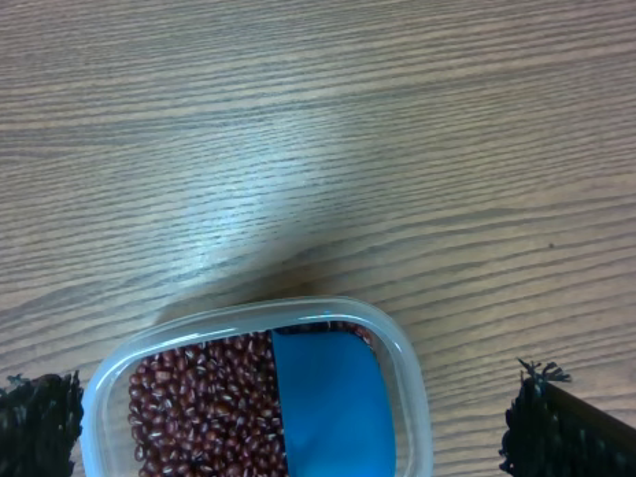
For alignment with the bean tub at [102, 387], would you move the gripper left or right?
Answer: That's left.
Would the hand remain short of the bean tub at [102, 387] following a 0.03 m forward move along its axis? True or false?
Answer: True.
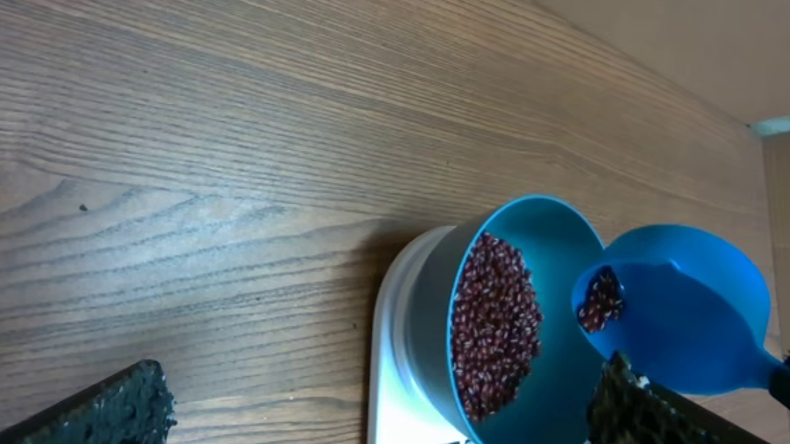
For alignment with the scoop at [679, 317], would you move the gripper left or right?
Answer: That's right.
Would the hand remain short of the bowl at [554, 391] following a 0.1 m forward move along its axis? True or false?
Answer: True.
